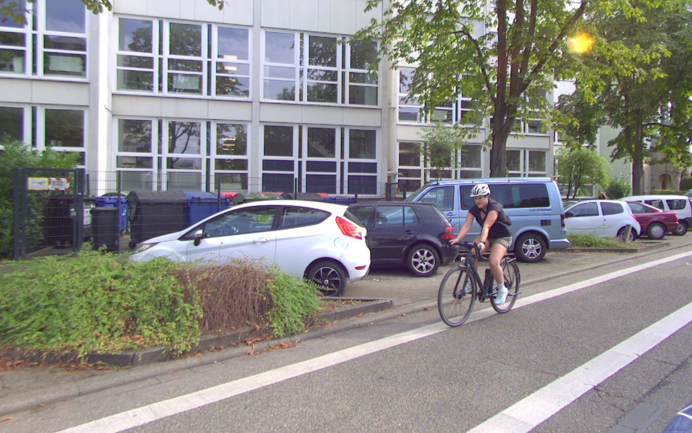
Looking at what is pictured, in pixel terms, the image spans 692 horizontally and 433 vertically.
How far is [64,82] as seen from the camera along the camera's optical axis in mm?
14410

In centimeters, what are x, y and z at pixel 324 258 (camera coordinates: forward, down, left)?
(681, 60, 32)

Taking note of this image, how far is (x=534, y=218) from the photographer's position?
35.0 ft

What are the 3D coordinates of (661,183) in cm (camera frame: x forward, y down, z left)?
(4059, -280, -2789)

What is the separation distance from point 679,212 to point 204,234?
17.8m

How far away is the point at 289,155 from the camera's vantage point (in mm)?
18244

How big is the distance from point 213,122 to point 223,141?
407 cm

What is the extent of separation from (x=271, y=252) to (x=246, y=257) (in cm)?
39

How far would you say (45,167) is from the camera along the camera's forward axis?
10.9 meters

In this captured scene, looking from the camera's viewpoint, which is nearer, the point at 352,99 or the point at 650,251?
the point at 650,251

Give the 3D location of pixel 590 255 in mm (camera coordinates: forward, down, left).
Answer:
(11519, 910, -6107)

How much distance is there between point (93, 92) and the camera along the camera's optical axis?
14.6 metres

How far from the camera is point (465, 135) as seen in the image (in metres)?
20.7

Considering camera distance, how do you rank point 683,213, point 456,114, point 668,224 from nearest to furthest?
point 668,224
point 683,213
point 456,114

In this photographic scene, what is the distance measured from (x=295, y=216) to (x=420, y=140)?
14.1m

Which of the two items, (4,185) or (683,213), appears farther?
(683,213)

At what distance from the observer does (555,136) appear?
91.1ft

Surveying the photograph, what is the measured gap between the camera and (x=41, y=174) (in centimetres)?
1107

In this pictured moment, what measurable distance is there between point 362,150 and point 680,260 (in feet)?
45.5

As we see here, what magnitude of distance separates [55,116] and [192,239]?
1466cm

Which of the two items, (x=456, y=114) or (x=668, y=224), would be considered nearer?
(x=668, y=224)

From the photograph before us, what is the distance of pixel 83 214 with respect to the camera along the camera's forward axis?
37.6 feet

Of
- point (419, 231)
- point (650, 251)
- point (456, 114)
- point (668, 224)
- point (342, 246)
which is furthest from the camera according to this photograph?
point (456, 114)
